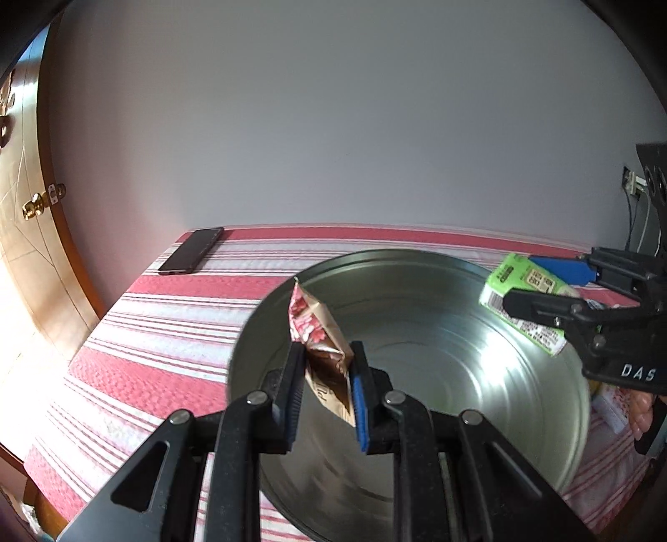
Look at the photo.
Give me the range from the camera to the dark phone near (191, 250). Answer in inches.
16.5 in.
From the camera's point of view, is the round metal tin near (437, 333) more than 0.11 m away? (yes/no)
yes
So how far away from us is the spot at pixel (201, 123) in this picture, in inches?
About 15.2 in.
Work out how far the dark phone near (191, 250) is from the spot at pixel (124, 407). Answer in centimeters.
Best guess: 31.2 cm.
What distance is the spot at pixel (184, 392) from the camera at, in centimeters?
Roughly 19.6 cm from the viewpoint.
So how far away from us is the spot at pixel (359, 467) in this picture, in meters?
About 0.144 m from the camera.
